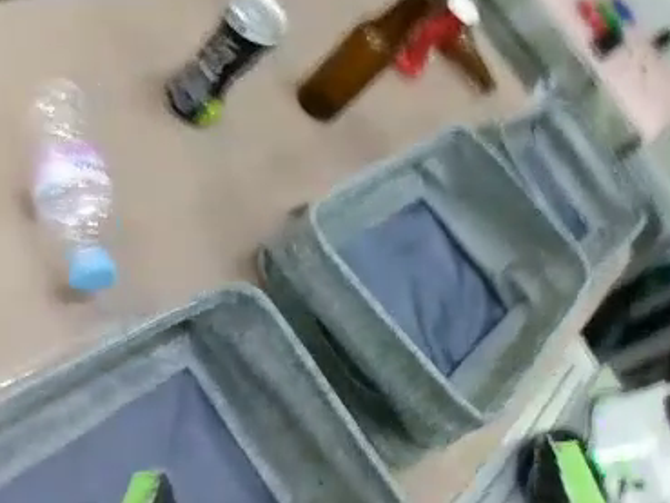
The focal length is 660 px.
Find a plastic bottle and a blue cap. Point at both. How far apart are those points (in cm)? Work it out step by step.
Plastic bottle: pixel (73, 187), depth ~ 41.7 cm
Blue cap: pixel (89, 266), depth ~ 41.4 cm
Offset in the image plane ~ 5.5 cm
Depth offset = 41.7 - 41.4 = 0.3 cm
Straight-line distance = sqrt(offset in the image plane**2 + depth offset**2) = sqrt(5.5**2 + 0.3**2) = 5.5 cm
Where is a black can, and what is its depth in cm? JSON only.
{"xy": [251, 29], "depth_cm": 47.7}
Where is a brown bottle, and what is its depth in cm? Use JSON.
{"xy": [376, 39], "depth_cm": 59.0}
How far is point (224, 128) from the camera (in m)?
0.591
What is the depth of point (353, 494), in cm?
45.6
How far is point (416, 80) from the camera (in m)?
0.833
